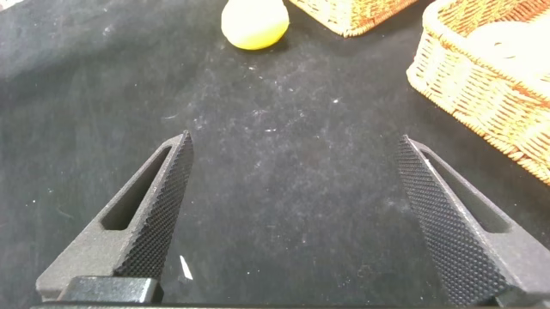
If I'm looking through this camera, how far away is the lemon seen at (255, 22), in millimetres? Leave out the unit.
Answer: 325
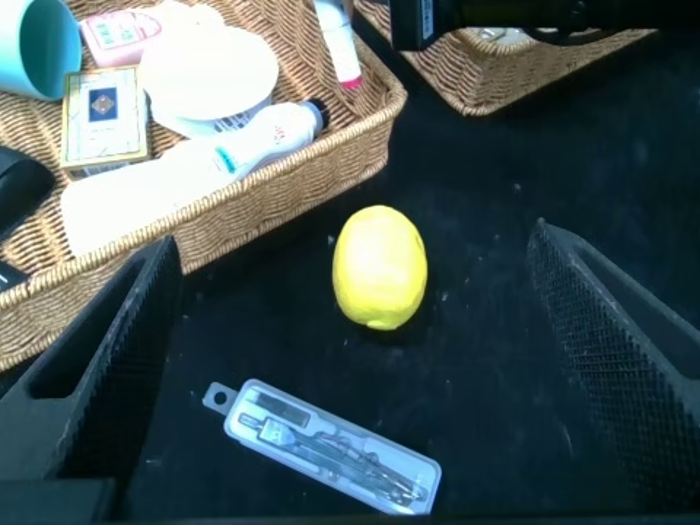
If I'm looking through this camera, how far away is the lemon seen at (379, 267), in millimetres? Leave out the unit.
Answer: 281
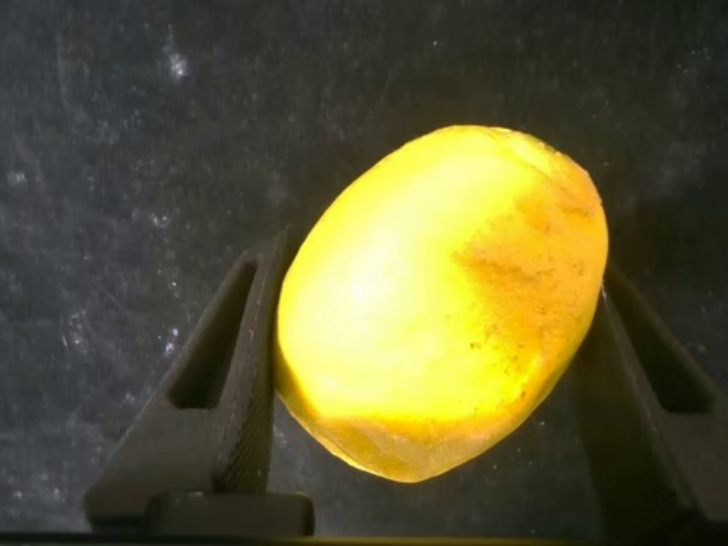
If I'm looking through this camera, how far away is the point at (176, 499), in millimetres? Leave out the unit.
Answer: 65
